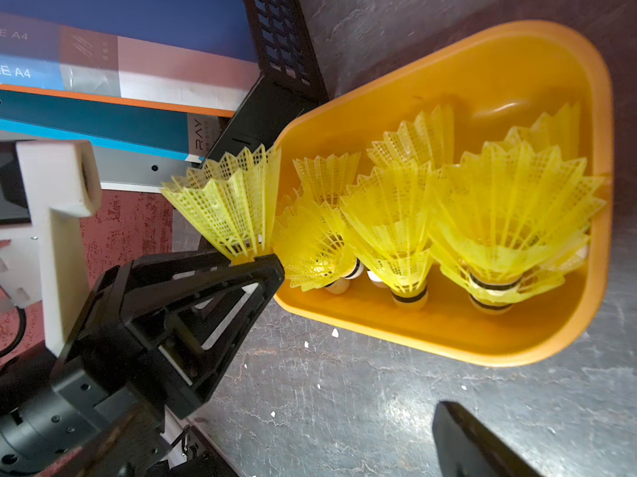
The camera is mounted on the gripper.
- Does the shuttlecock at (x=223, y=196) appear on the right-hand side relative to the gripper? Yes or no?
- No
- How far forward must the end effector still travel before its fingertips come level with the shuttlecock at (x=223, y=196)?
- 3.4 in
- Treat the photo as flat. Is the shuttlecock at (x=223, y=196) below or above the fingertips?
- Above
